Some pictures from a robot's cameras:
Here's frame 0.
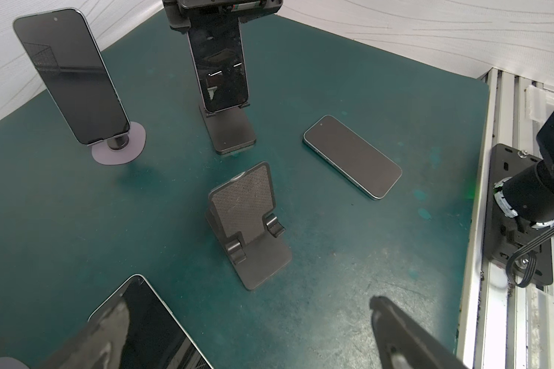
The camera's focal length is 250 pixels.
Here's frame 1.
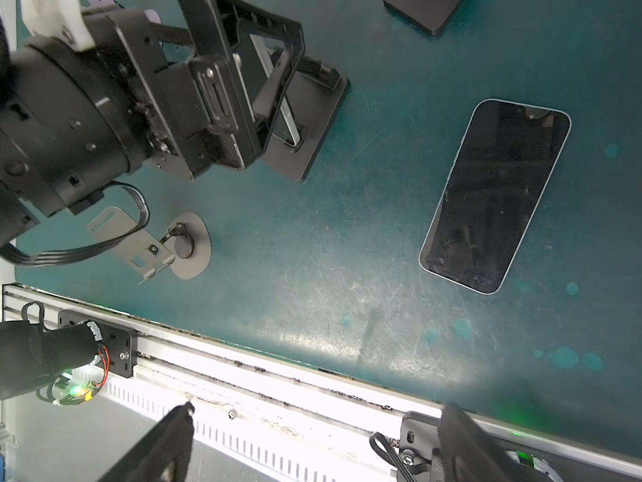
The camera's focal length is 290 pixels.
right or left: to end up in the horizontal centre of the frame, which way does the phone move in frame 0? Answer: right
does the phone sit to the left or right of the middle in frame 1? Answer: right
